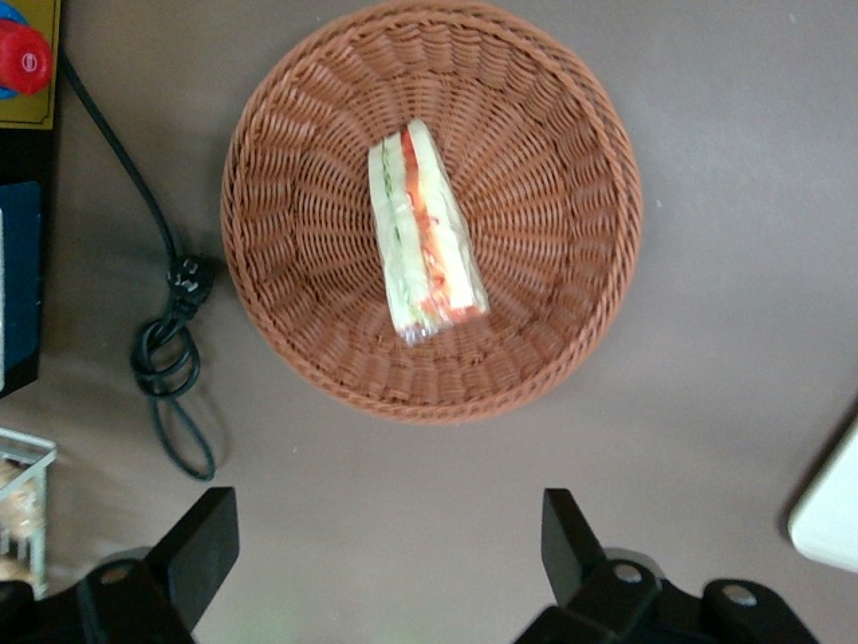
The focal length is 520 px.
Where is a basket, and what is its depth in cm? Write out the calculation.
Position in the image: (526, 126)
Endpoints: (221, 202), (639, 220)
Span in the image = sqrt((639 - 221)^2 + (220 - 202)^2) = 418 px
Actual span: about 28.8 cm
Distance = focal length * actual span / span in the image = 520 * 28.8 / 418 = 35.8 cm
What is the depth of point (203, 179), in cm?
41.7
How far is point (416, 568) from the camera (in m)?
0.54
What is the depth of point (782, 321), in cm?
41.9
